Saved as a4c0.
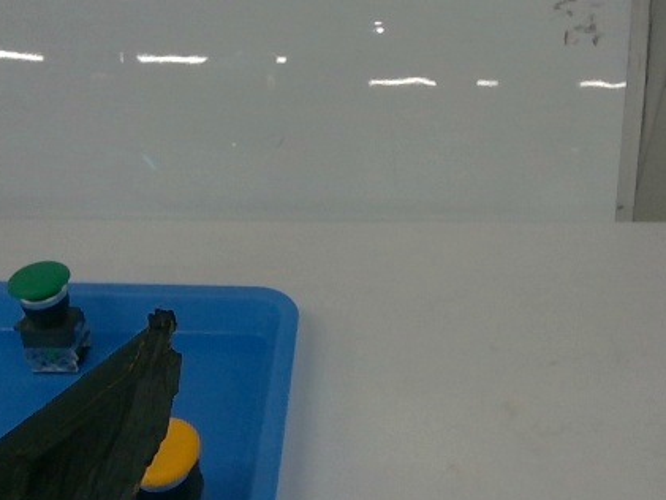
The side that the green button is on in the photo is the left.
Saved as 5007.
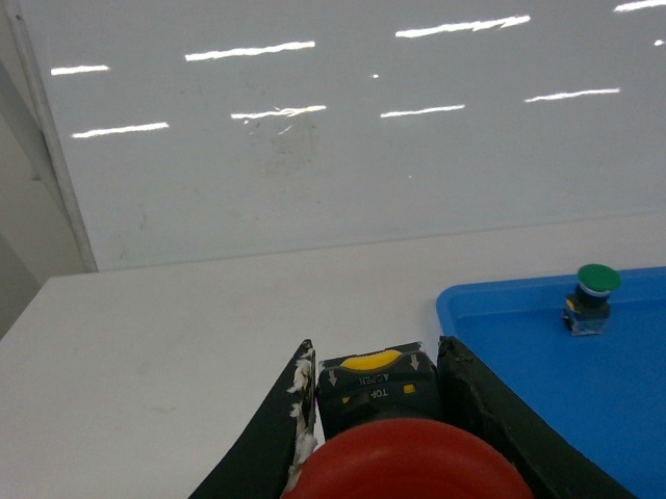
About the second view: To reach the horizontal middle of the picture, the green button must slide left.
